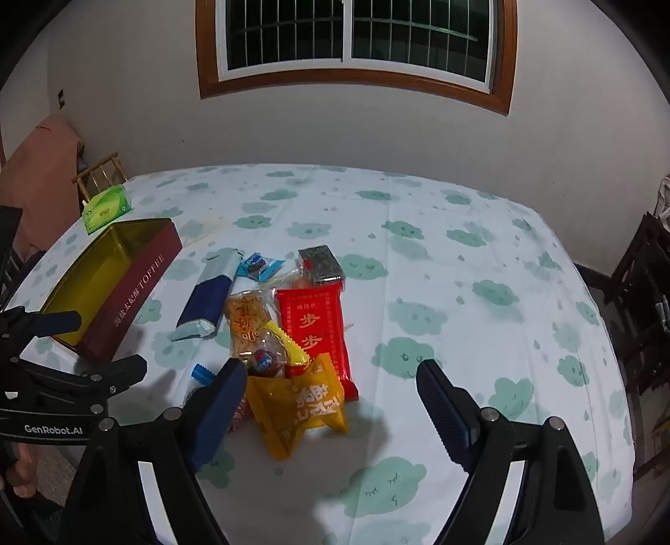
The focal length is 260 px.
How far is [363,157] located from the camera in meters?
1.101

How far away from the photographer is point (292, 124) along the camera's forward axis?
1041 millimetres

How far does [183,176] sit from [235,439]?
2.217 feet

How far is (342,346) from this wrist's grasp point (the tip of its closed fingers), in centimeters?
8.1

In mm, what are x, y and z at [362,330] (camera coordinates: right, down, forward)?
(32, 39, 249)

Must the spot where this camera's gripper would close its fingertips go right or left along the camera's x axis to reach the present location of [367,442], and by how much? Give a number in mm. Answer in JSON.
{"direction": "right", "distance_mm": 28}

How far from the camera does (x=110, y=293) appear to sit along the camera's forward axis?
208 millimetres

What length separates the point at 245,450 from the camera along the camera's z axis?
0.165m

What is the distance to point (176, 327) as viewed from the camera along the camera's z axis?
0.759 feet

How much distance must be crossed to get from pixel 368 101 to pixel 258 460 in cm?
124.0

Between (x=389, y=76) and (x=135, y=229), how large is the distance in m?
1.094

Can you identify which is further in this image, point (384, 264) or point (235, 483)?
point (384, 264)

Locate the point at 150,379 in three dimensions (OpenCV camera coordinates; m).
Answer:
(-0.178, 0.088, 0.199)

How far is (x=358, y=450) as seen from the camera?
16.9cm

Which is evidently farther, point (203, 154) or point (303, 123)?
point (203, 154)

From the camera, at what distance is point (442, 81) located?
75.4 centimetres

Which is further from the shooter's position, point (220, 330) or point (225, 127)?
point (225, 127)

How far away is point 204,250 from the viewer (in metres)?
0.337

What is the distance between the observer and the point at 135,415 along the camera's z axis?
0.560 feet

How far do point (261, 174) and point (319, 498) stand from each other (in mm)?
592

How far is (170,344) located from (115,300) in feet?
0.290

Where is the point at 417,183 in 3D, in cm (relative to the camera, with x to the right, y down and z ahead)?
(19.1, -23.2, 50.7)

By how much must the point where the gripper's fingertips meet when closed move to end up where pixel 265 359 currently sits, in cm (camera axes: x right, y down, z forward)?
(-4.9, 1.5, 5.5)

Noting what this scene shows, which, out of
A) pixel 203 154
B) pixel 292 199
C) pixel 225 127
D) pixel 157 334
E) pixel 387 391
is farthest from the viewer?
pixel 203 154

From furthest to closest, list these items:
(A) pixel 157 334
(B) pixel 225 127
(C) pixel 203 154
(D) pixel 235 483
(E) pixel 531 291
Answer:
(C) pixel 203 154, (B) pixel 225 127, (E) pixel 531 291, (A) pixel 157 334, (D) pixel 235 483

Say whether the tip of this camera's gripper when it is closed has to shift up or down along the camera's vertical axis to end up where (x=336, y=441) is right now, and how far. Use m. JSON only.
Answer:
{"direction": "down", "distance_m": 0.080}

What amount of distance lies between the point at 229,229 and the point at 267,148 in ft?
3.293
